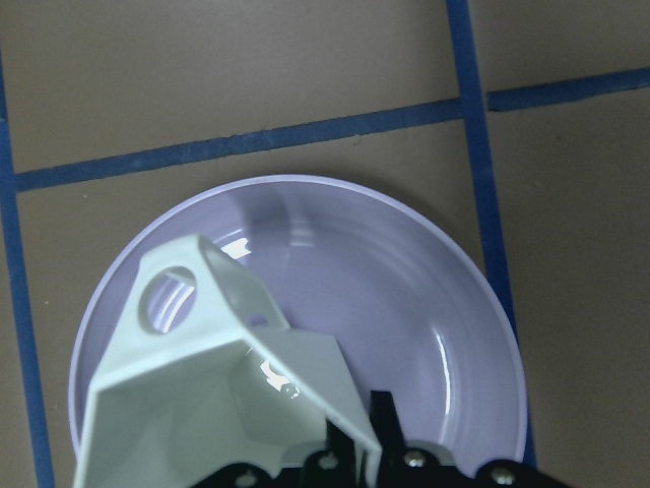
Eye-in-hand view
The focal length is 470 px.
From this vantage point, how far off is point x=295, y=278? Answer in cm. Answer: It's roughly 22.1 centimeters from the lens.
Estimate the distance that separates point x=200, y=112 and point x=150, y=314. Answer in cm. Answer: 9.9 centimeters or so.
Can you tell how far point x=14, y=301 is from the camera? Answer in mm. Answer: Around 241 millimeters.
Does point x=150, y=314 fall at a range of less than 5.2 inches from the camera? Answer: no
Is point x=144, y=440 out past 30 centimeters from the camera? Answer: no
